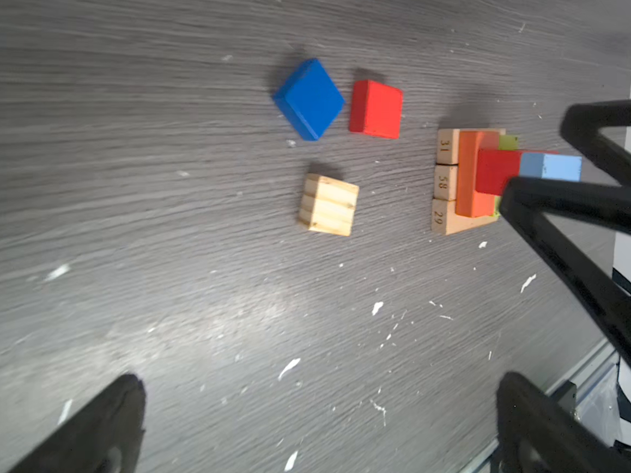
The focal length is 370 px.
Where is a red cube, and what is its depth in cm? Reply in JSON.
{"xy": [377, 103], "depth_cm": 21.9}
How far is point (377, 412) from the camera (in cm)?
27.1
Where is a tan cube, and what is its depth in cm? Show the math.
Location: (329, 196)
Opposite edges: (302, 200), (354, 210)
Size in the image = √((354 - 302)² + (210 - 200)²) = 53 px
Physical size ≈ 3.2 cm
Depth = focal length × physical size / size in the image = 370 × 3.2 / 53 = 22.3 cm
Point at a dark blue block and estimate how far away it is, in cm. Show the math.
Location: (308, 99)
Opposite edges: (291, 74), (329, 125)
Size in the image = √((329 - 291)² + (125 - 74)²) = 64 px
Physical size ≈ 3.2 cm
Depth = focal length × physical size / size in the image = 370 × 3.2 / 64 = 18.5 cm
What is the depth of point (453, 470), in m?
0.345
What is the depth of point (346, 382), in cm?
25.0
